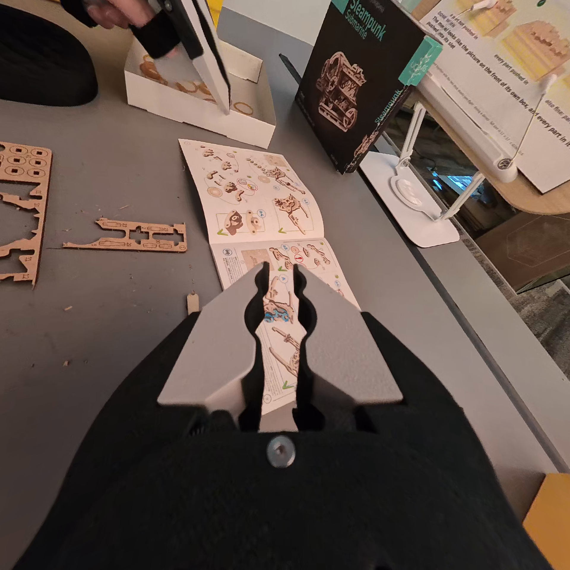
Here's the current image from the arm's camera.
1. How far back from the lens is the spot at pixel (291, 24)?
Around 2.374 meters
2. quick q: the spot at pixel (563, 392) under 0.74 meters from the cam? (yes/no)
Yes
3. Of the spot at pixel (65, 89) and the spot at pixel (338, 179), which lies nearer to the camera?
The spot at pixel (65, 89)
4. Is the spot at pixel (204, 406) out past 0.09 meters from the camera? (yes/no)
No
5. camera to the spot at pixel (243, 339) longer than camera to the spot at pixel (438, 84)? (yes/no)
No
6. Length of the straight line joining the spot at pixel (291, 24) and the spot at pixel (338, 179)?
Around 3.137 meters
